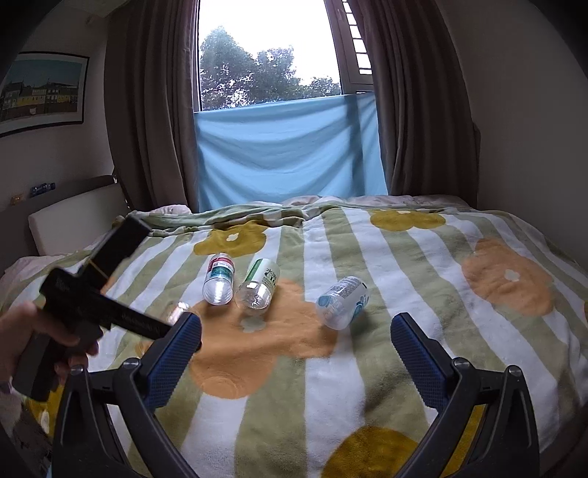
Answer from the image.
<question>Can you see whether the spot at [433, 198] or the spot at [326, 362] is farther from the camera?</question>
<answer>spot at [433, 198]</answer>
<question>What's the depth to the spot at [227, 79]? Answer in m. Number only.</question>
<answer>1.006</answer>
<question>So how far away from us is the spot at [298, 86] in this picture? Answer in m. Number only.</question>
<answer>1.038</answer>
